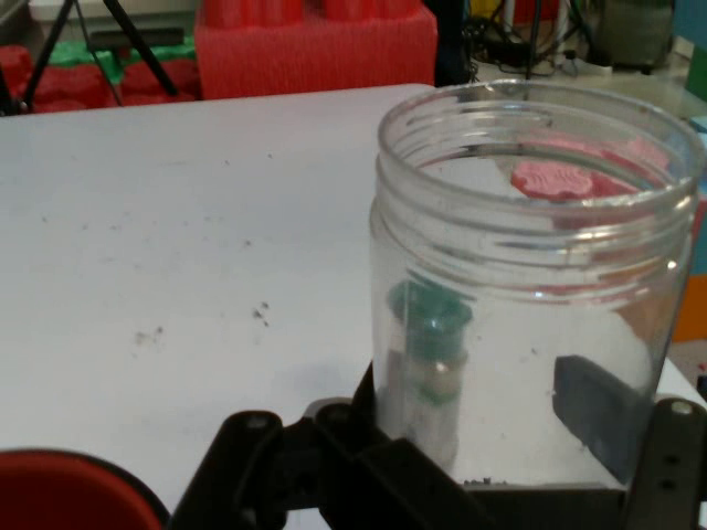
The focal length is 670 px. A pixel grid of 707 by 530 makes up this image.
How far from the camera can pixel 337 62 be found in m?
0.830

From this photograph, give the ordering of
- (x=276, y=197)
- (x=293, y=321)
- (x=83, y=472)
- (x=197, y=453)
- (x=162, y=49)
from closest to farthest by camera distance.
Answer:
(x=83, y=472) → (x=197, y=453) → (x=293, y=321) → (x=276, y=197) → (x=162, y=49)

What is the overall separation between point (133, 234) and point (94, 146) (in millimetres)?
195

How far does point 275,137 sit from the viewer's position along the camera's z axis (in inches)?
26.95

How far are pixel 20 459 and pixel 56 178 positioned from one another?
40.9 centimetres

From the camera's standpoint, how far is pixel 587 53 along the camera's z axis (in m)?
2.446

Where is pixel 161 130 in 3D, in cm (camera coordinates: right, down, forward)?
(-20.1, -14.2, 70.8)

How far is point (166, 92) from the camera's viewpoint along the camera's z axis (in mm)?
955

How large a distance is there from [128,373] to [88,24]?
101.5 centimetres

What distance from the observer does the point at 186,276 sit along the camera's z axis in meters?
0.480

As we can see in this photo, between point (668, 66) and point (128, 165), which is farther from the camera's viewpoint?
point (668, 66)

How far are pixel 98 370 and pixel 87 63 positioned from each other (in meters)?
0.860

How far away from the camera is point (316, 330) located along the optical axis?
426mm

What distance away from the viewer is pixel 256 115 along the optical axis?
73.5cm

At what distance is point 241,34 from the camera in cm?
80.4

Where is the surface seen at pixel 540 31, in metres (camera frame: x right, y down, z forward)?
(0.734, -0.916, 2.635)

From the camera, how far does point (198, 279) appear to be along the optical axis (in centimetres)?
47.7

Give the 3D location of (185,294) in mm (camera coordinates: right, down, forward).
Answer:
(-116, 20, 463)

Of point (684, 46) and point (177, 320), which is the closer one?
point (177, 320)

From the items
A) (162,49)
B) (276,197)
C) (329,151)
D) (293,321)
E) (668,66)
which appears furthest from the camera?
(668,66)

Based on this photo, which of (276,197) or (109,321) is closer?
(109,321)

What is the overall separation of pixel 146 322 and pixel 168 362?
45mm

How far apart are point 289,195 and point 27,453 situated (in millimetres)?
344
